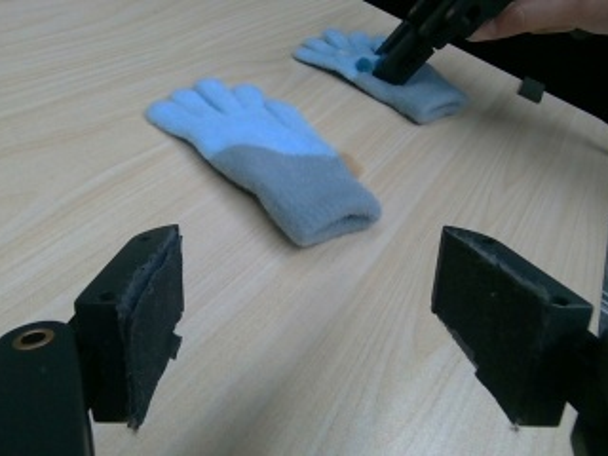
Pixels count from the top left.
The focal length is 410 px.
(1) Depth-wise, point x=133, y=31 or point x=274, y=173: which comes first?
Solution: Point x=274, y=173.
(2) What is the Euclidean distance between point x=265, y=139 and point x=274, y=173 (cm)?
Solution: 3.5 cm.
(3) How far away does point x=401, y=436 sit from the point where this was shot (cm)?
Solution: 14.5 cm.
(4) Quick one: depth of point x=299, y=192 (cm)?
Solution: 18.6 cm.
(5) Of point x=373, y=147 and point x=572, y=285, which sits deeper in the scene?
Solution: Point x=373, y=147.
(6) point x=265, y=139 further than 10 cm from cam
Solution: Yes.
